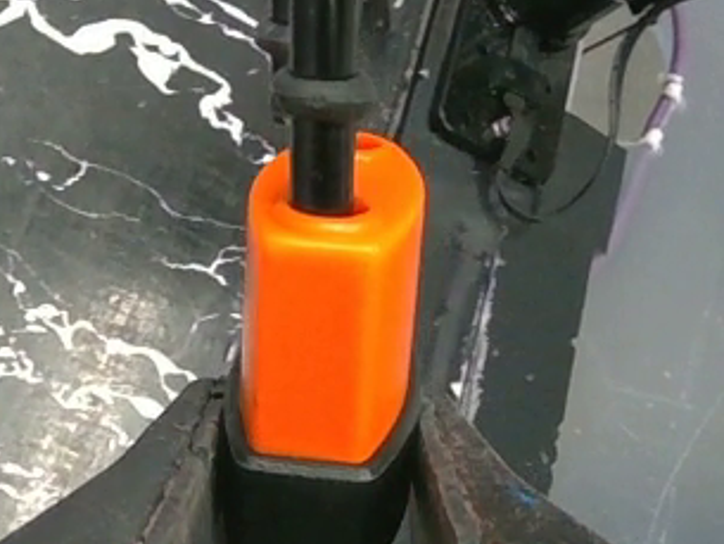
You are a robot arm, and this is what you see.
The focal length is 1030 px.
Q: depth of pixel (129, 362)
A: 38.7 centimeters.
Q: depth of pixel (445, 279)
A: 47.1 centimeters.
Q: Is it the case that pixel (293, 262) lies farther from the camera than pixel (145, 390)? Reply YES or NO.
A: NO.
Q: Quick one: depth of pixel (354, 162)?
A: 11.1 centimeters.
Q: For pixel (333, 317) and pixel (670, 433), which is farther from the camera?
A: Pixel (670, 433).
